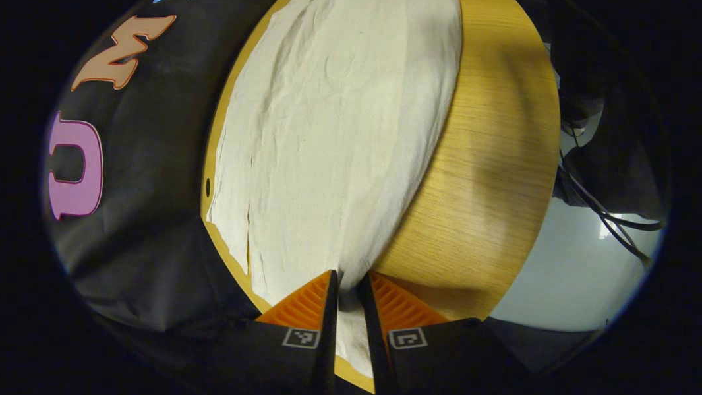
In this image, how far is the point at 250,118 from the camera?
0.272 metres

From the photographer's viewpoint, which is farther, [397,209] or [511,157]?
[397,209]

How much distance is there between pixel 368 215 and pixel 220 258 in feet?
2.171

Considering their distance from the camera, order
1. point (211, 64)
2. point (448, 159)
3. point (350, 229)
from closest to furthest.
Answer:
1. point (448, 159)
2. point (350, 229)
3. point (211, 64)

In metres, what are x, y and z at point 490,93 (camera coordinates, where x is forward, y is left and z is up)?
(0.078, -0.072, 0.059)

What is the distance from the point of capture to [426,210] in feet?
0.362

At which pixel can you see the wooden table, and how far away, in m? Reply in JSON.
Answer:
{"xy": [493, 163], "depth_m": 0.084}

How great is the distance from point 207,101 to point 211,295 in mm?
681

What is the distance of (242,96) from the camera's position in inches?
12.16

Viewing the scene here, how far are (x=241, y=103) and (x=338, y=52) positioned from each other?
245mm

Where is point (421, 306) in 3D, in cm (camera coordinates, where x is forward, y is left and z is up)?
(8.7, -3.4, -6.1)

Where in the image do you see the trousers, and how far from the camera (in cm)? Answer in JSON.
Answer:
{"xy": [335, 123], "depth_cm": 15.4}

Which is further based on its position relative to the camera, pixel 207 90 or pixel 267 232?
pixel 207 90

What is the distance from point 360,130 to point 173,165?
1.907 feet

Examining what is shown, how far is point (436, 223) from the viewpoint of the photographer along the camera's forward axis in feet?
0.350

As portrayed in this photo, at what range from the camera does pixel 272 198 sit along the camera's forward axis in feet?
0.726

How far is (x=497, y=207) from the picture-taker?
84mm

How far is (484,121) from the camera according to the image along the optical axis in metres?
0.084

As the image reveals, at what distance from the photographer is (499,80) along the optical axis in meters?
0.072
